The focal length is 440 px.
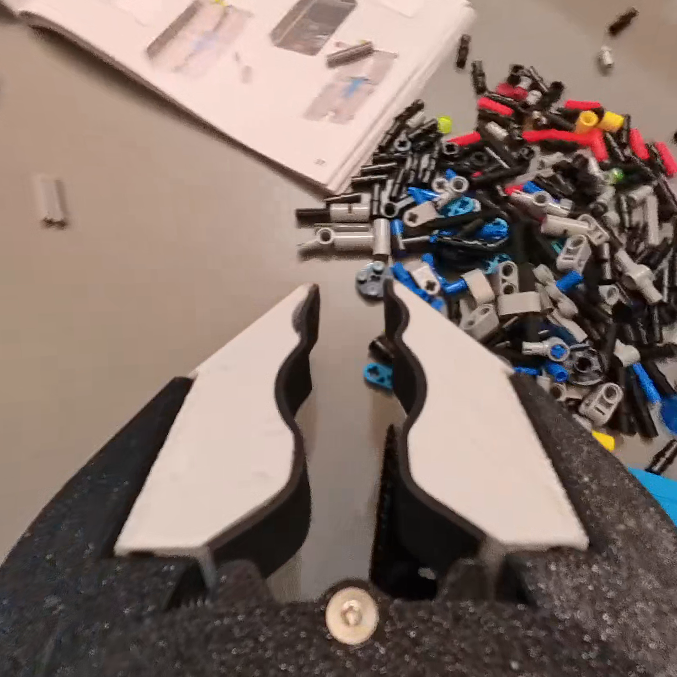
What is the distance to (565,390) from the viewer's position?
16.2cm

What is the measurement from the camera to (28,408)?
17.8cm

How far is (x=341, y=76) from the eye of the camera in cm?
20.8

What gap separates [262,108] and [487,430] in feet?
0.60

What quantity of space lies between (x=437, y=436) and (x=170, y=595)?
0.05m

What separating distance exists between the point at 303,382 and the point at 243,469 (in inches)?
1.38

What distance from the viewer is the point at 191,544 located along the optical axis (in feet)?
0.21

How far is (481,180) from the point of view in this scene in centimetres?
18.5

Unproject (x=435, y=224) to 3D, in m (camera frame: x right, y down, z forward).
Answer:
(0.041, -0.047, 0.182)

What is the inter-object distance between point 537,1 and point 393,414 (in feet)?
0.73

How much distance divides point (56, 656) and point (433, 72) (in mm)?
241

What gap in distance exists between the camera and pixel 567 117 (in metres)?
0.20

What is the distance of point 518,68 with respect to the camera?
203 mm

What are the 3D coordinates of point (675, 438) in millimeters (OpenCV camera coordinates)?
(130, 38, 164)

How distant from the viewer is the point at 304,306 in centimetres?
11.9

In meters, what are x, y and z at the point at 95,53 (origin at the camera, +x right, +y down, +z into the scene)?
(-0.111, -0.131, 0.208)

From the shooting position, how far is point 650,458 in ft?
0.53
